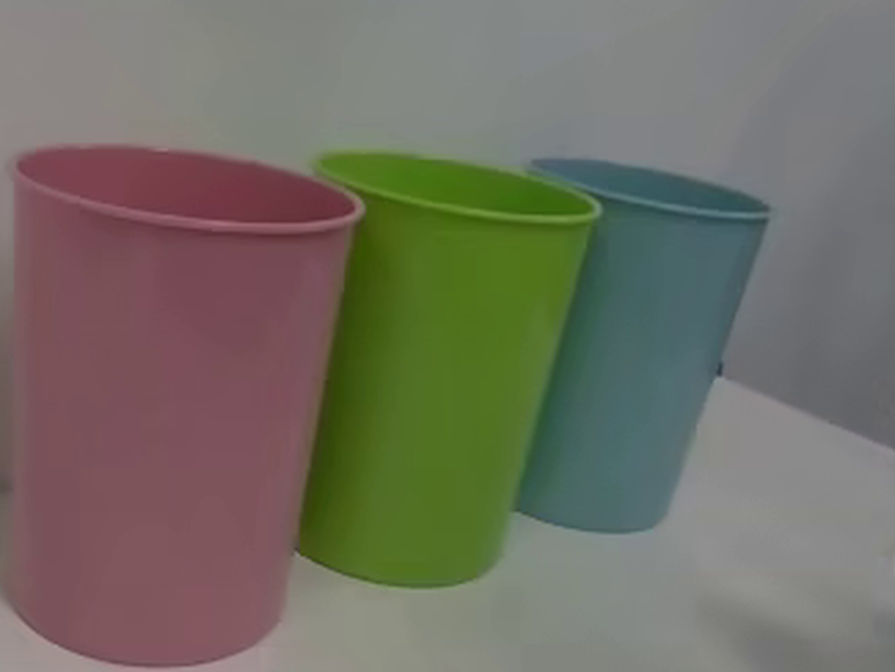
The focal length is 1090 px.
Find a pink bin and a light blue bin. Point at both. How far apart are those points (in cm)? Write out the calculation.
Pink bin: pixel (169, 353), depth ≈ 43.7 cm
Light blue bin: pixel (656, 307), depth ≈ 63.1 cm
Difference across the image ≈ 26.6 cm
Depth difference = 63.1 − 43.7 = 19.4 cm
Straight-line distance = √(difference across the image² + depth difference²) = √(26.6² + 19.4²) = 32.9 cm
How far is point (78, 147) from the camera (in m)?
0.54
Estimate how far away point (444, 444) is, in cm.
57.1
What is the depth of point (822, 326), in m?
1.16
